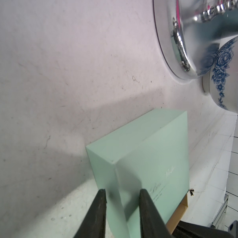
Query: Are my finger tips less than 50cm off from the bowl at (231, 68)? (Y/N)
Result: Y
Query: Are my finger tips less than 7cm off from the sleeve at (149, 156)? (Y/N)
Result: Y
